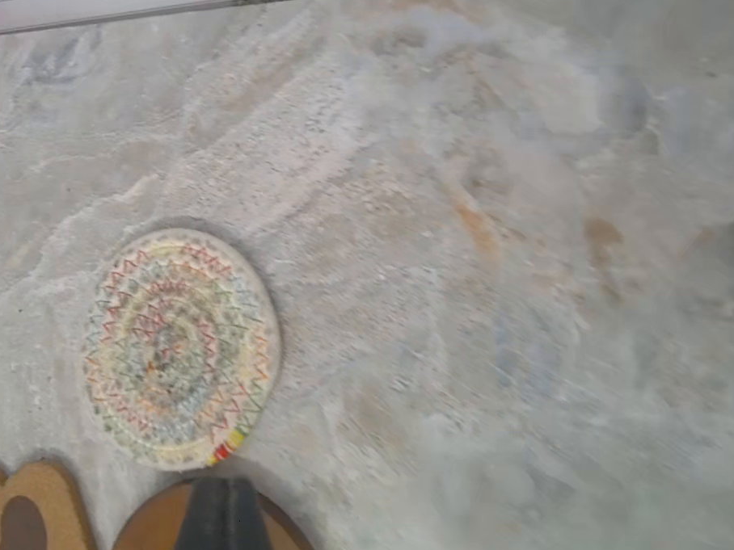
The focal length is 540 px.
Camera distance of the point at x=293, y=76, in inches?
Somewhere near 10.2 inches.
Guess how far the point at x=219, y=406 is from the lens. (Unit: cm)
It's 25.8 centimetres away.
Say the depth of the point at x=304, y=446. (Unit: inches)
About 9.9 inches.
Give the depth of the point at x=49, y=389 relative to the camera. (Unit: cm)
I'd say 27.4 centimetres.
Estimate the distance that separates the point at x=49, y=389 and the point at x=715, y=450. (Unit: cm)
They're about 28.8 centimetres apart.
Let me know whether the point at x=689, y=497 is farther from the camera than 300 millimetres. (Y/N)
N
